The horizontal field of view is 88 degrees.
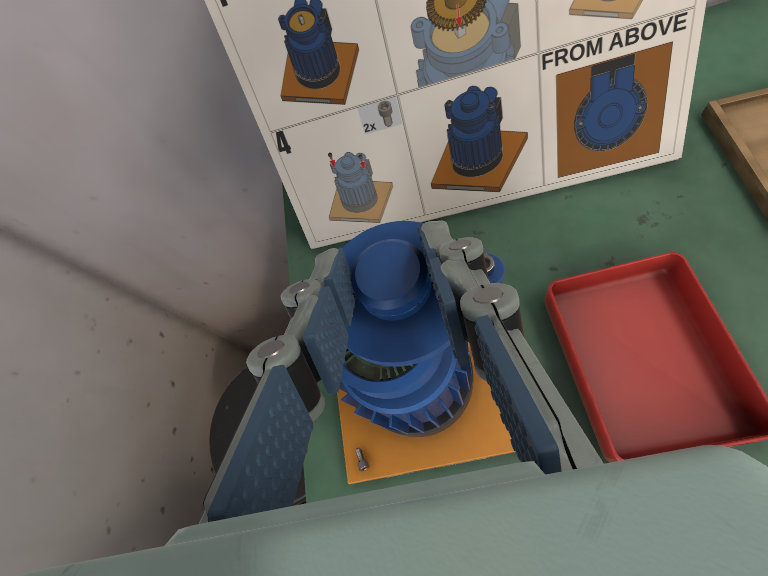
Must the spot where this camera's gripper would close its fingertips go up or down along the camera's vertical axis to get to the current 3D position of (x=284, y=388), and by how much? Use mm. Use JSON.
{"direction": "down", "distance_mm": 31}

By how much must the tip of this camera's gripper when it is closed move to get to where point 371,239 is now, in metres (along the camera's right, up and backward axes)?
(-0.008, 0.022, -0.040)

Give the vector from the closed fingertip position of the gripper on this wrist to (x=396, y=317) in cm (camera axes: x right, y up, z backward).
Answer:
(0.5, -1.8, -1.4)

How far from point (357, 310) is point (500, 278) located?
0.070 m

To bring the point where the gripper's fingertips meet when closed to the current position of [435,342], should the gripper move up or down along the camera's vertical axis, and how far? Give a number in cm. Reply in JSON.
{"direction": "down", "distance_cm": 2.9}

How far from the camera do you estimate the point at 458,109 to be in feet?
1.295

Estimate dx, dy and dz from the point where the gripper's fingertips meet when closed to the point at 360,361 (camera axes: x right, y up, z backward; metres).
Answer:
(-0.016, -0.050, -0.079)

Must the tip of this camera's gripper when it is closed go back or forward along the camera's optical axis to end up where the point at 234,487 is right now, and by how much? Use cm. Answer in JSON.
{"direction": "back", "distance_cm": 9.2}

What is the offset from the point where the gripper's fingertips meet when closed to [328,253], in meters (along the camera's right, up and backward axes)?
(-0.026, 0.012, -0.008)

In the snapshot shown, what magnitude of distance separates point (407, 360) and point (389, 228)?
7.2cm

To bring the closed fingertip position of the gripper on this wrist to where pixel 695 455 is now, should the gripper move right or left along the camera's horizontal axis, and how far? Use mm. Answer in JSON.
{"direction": "right", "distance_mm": 31}

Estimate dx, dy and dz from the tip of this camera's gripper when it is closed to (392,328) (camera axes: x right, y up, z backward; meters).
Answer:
(0.003, -0.023, -0.017)

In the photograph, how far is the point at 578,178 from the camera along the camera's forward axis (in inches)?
17.16

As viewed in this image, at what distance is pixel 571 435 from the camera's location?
74 mm

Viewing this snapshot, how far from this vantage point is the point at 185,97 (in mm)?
495

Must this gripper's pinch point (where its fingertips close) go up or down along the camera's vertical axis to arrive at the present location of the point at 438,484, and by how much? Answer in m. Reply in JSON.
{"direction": "down", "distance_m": 0.030}

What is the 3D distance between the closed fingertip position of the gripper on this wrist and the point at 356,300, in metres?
0.033

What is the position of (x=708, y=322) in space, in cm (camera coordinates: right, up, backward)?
(27.7, -3.0, -34.0)

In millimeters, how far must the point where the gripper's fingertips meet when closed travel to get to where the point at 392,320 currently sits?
27

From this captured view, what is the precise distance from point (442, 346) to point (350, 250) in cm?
7.1
